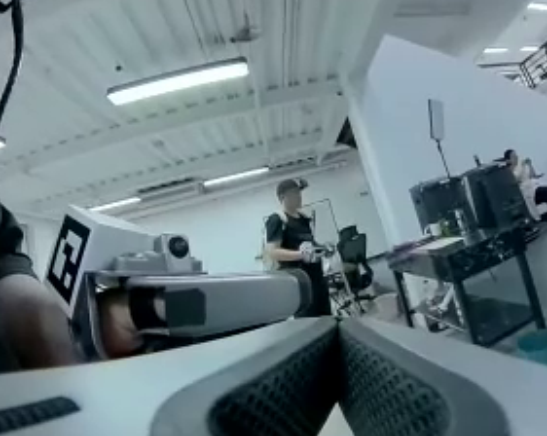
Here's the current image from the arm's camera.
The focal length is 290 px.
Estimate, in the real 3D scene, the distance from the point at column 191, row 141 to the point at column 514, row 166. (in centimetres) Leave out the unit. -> 443.4
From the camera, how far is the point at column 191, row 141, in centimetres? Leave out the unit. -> 425.2
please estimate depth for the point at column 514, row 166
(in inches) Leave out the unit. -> 110.2
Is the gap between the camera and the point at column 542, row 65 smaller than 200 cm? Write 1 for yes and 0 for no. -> 0
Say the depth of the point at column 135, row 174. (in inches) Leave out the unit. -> 191.2
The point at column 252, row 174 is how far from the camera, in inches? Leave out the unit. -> 193.4
